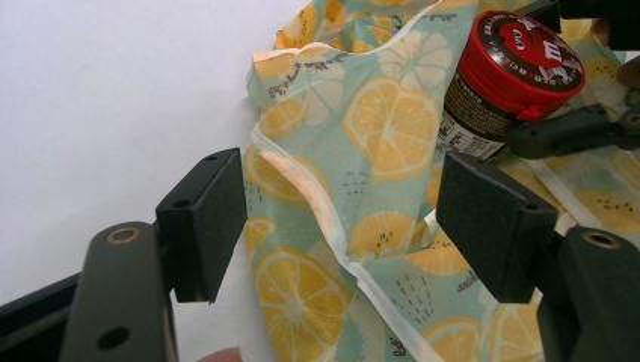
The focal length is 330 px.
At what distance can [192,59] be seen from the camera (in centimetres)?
21.3

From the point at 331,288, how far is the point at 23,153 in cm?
16.3

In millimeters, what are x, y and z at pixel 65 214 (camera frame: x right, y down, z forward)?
(-117, 16, 149)

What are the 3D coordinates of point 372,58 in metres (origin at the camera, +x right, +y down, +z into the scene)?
(0.026, -0.059, 0.157)

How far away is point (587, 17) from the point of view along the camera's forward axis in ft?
0.610

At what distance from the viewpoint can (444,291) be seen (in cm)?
11.5

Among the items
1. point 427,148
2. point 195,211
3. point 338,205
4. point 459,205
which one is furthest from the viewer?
point 427,148

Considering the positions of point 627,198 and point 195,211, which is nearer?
point 195,211

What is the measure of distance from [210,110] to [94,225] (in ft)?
0.286

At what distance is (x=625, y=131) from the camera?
14.7 centimetres

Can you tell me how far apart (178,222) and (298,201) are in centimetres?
8.9

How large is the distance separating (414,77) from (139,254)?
0.139 m

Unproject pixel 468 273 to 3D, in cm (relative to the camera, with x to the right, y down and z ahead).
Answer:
(5.6, 3.5, 12.2)

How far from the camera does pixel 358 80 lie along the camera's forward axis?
0.491 ft

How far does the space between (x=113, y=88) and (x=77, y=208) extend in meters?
0.077

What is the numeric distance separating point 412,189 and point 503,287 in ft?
0.218

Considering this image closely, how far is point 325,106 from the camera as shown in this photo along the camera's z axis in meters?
0.143

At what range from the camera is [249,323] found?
0.476ft

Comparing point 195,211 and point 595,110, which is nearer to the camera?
point 195,211

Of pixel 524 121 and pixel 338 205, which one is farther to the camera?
pixel 524 121

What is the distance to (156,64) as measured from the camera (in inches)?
8.07

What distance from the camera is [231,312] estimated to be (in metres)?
0.146

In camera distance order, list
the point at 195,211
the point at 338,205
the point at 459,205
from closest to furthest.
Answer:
the point at 195,211 < the point at 459,205 < the point at 338,205
